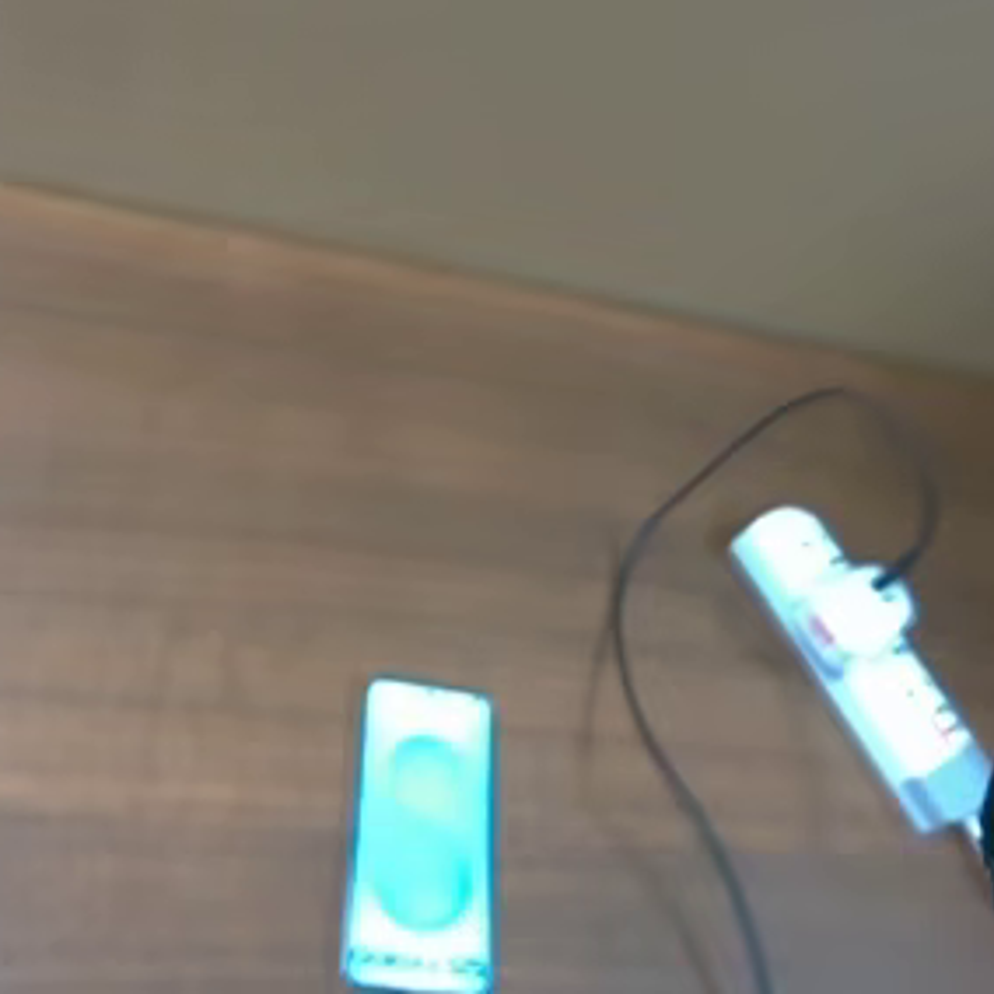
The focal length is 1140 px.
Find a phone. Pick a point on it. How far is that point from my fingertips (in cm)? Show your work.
Where the fingertips would meet: at (441, 769), depth ≈ 9.5 cm
Phone: at (425, 852), depth ≈ 55.5 cm
Ahead = object depth - fingertip depth = 55.5 - 9.5 = 46.0 cm
Right of the fingertips ≈ -1.3 cm
Down from the fingertips ≈ 20.4 cm
Straight-line distance = √(ahead² + right² + down²) = √(46.0² + (-1.3)² + 20.4²) = 50.3 cm
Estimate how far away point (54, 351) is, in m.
0.664
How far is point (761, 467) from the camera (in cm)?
80.2
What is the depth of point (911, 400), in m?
0.904
